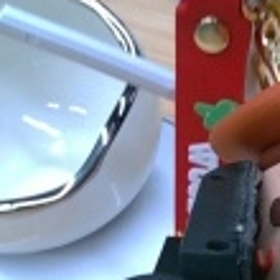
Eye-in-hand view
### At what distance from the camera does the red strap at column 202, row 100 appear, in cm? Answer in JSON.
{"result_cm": 12.9}

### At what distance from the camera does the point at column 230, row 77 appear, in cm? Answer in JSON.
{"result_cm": 12.7}

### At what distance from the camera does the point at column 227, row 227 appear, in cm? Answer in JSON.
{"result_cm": 8.1}

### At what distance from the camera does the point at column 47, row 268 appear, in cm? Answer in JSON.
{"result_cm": 28.4}

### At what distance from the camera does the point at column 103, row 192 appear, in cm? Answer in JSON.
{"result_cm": 25.4}

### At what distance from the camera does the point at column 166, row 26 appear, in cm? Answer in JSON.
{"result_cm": 49.6}

